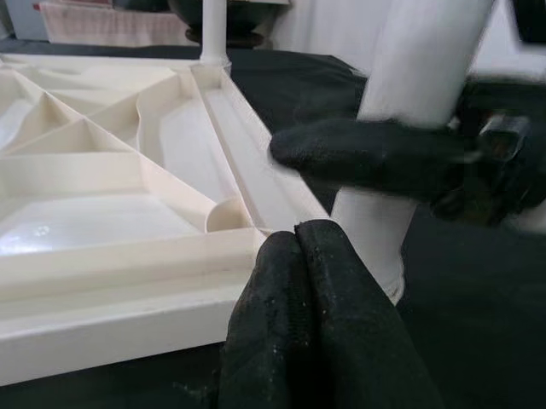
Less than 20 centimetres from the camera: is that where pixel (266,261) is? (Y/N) Y
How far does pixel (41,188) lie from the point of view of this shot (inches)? It's about 10.4 inches away.
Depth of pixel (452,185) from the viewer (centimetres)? About 11.7 centimetres.
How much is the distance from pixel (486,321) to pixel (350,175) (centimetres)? Around 16.4 centimetres, point to point.
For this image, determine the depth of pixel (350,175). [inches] Estimated at 4.6 inches.
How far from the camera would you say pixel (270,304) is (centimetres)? It's roughly 6.3 centimetres from the lens.
